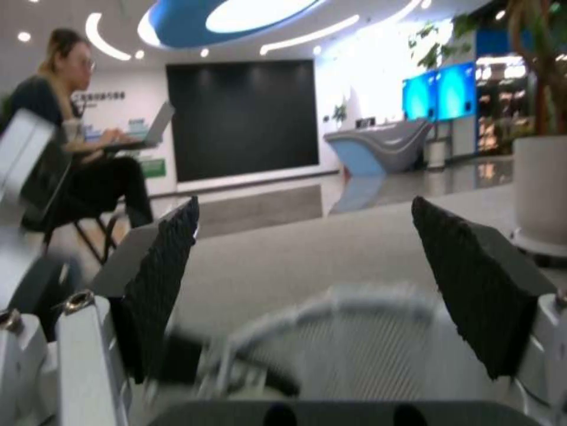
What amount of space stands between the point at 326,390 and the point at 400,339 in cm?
6.9

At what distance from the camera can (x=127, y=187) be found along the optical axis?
5.483 feet

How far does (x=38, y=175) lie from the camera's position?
197 mm

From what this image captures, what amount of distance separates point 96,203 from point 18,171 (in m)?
1.653

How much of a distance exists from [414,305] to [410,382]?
41 mm

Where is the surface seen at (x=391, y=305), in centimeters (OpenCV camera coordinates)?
(8.1, 5.3, 21.9)

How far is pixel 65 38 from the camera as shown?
5.020 feet

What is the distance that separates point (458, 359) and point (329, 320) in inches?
3.69

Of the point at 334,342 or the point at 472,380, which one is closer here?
the point at 472,380

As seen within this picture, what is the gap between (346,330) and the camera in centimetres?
23.4

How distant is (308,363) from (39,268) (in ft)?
0.650

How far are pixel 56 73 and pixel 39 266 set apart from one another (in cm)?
182.5

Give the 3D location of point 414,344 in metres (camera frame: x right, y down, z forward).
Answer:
(0.092, 0.071, 0.205)

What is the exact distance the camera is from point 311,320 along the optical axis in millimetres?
242

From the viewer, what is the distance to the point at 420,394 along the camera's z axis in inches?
7.74

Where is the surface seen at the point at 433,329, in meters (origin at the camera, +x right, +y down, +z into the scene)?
(0.100, 0.059, 0.191)

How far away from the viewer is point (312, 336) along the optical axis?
0.790ft

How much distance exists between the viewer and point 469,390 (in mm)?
170

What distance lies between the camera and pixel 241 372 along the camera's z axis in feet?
0.797
